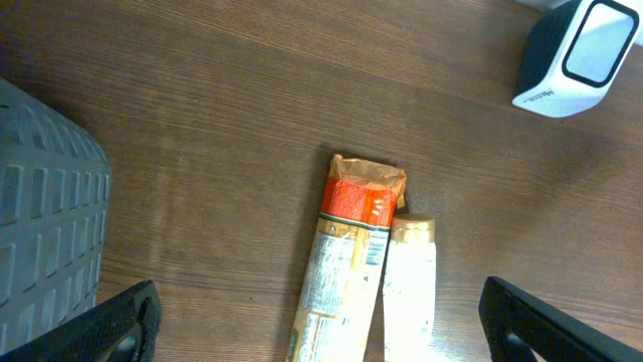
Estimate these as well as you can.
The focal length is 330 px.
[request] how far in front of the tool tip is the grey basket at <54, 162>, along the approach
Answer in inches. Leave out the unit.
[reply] 4.0
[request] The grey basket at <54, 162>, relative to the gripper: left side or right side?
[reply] left
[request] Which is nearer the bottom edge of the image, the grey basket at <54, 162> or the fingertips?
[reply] the fingertips
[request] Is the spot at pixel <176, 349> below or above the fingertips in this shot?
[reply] below
